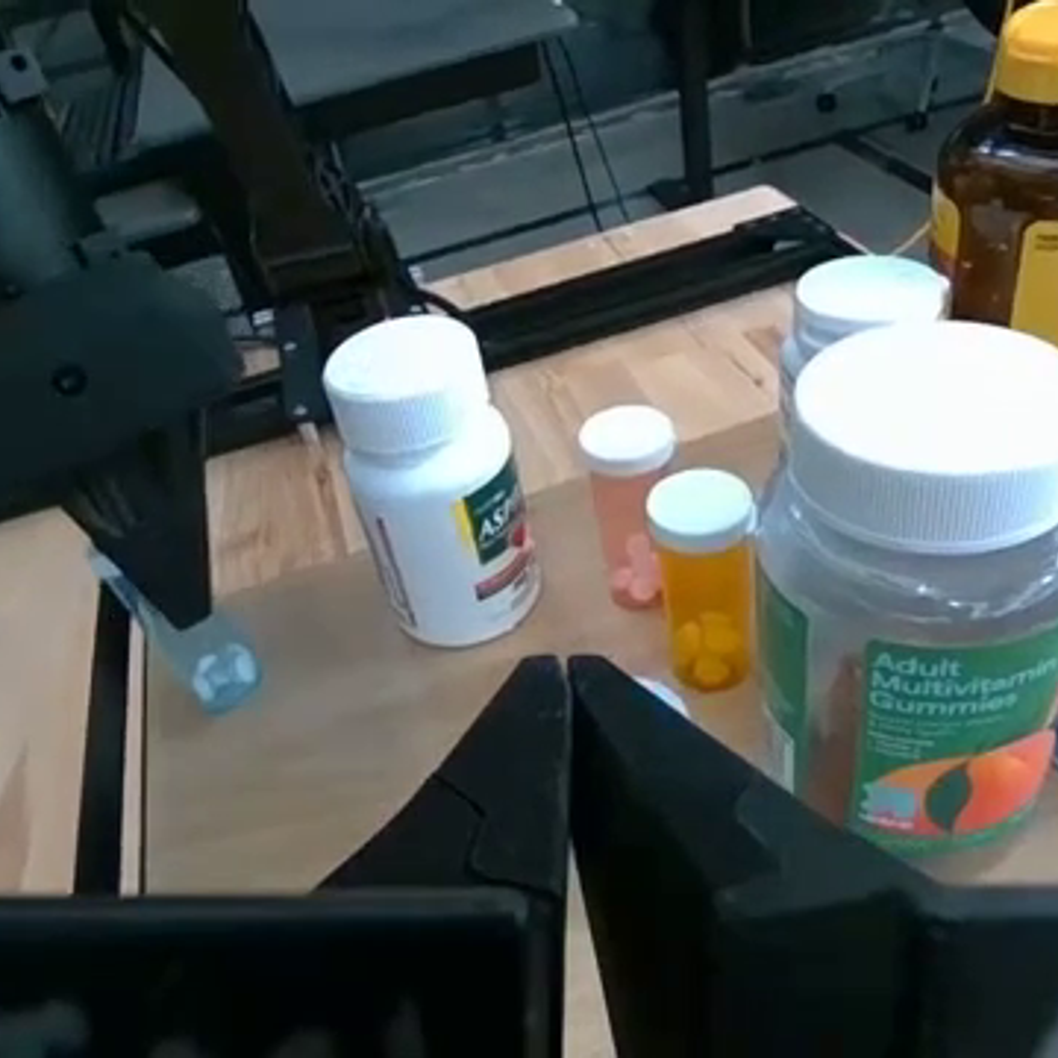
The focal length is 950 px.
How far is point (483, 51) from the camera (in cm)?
95.6
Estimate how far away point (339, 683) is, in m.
0.300
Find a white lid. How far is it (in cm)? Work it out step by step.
Position in the image: (627, 436)
Edges: (580, 440), (674, 440)
Apparent size = 674 - 580 = 94 px
True size ~ 2.6 cm
Distance = focal length * true size / apparent size = 950 * 2.6 / 94 = 26.3 cm
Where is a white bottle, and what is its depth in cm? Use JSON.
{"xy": [424, 430], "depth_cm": 25.2}
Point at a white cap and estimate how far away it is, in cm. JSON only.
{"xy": [941, 407], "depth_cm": 16.2}
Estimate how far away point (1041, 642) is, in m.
0.164
